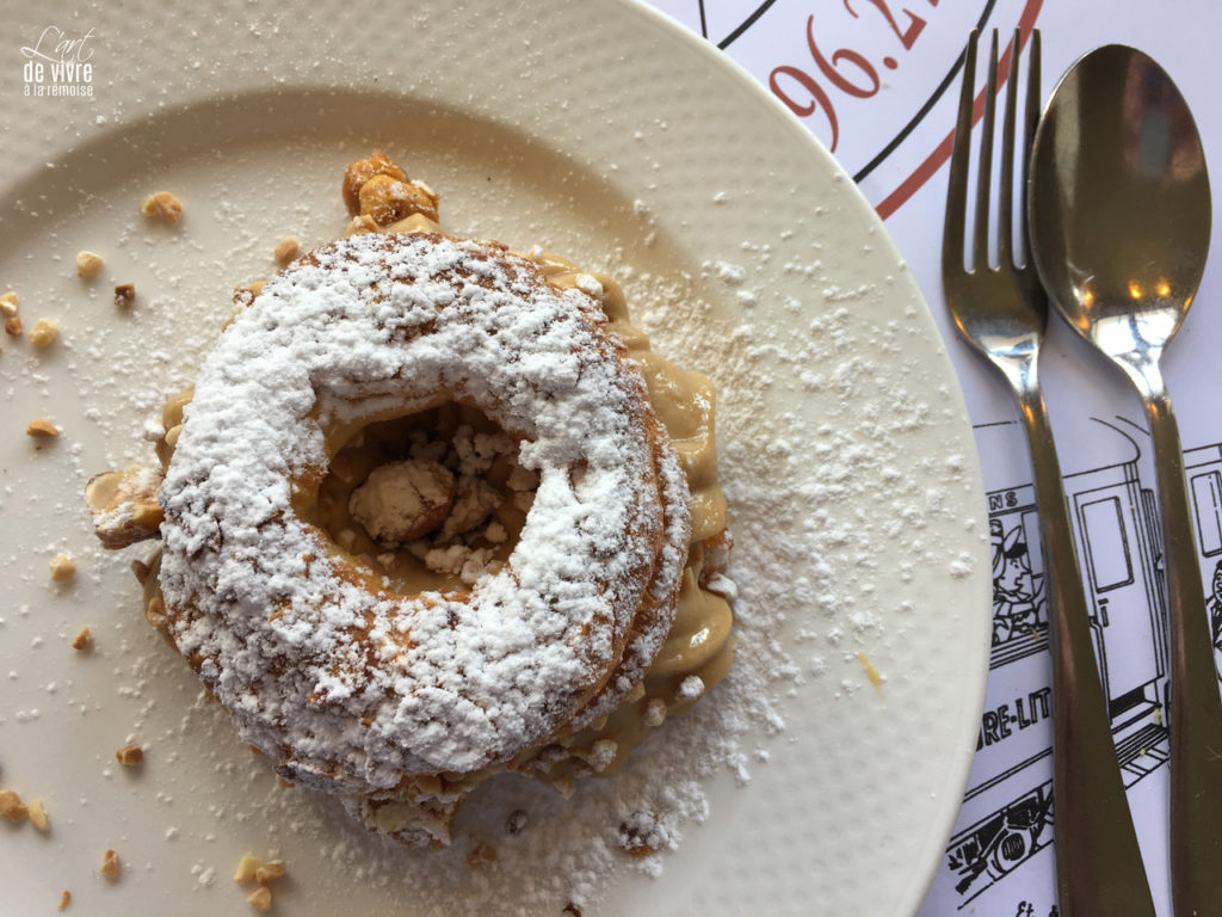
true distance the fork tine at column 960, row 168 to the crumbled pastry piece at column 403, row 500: 12.6cm
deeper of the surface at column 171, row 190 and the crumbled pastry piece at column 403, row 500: the surface at column 171, row 190
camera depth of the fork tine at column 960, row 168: 21.2cm
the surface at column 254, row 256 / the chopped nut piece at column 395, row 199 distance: 3.1cm
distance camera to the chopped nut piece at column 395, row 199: 20.1cm
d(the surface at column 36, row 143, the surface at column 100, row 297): 3.0cm
